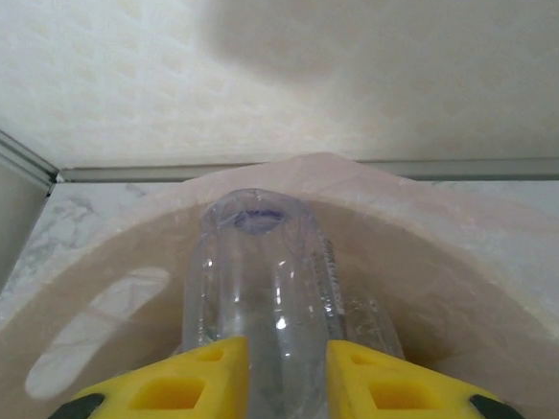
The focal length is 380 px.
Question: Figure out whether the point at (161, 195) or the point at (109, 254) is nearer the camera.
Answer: point at (109, 254)

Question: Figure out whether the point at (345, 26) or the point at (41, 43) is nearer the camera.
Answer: point at (345, 26)

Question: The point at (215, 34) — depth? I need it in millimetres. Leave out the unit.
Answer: 365

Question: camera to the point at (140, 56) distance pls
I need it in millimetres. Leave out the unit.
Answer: 412

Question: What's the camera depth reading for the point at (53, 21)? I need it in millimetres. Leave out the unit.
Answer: 392

